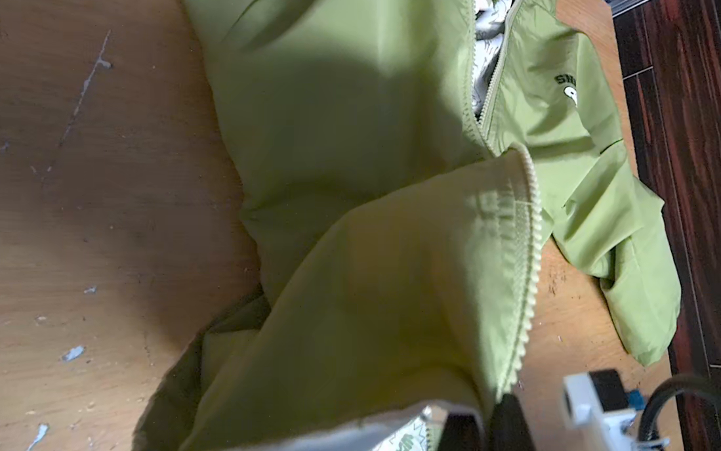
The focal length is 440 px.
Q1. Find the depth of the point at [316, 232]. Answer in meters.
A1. 0.263 m

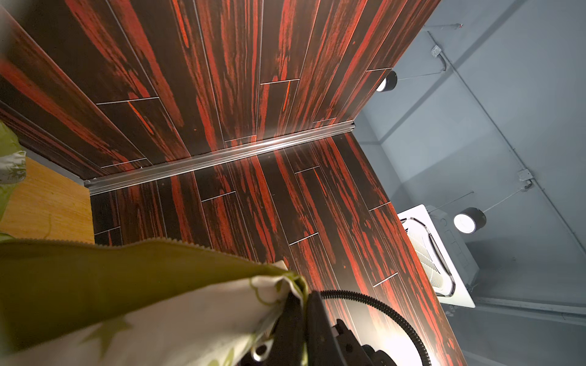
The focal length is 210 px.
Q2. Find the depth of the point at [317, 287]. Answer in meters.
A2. 0.667 m

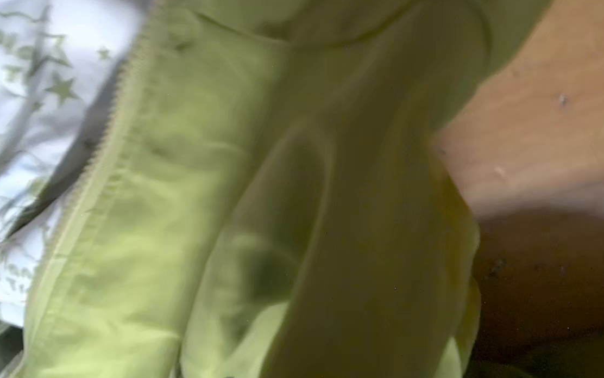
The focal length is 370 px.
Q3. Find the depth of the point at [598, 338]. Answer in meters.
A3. 0.159 m

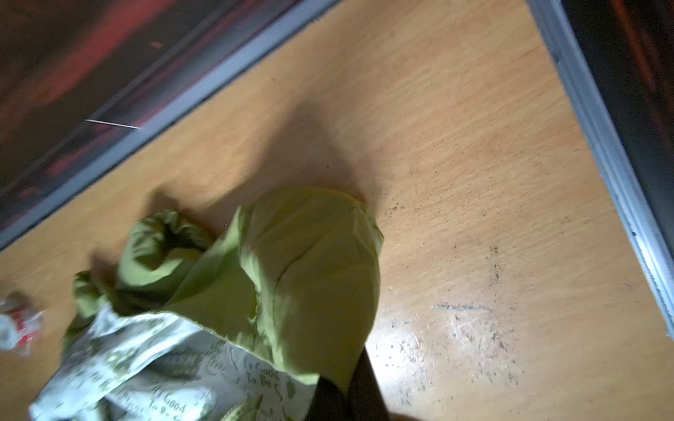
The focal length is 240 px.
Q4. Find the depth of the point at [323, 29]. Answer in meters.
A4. 0.264 m

